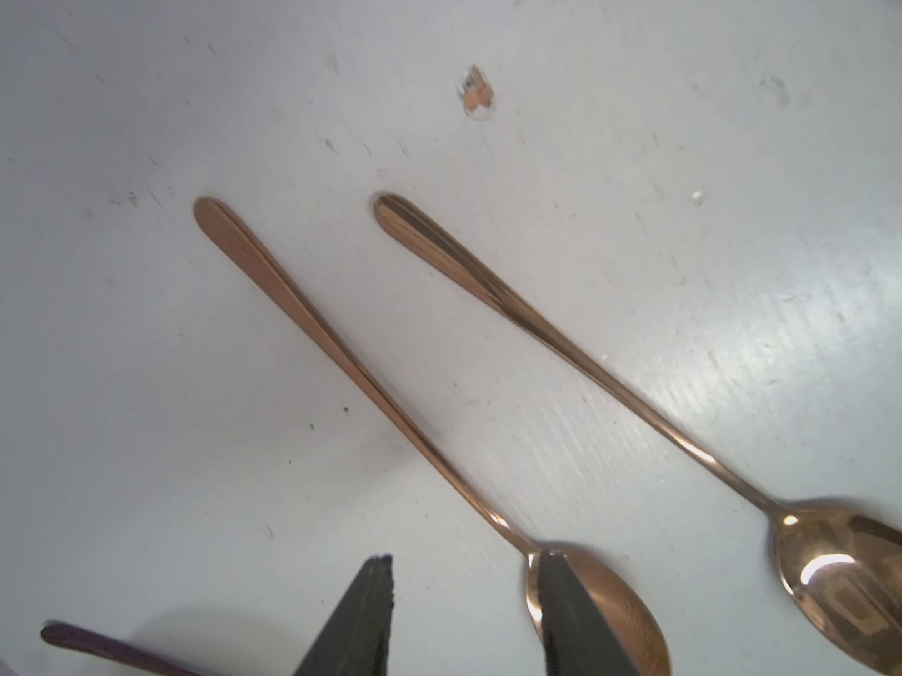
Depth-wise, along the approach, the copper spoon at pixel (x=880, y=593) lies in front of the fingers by 1.3 centimetres.
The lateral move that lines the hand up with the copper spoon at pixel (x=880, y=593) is 12.6 centimetres to the right.
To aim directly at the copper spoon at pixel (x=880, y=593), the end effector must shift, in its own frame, down.
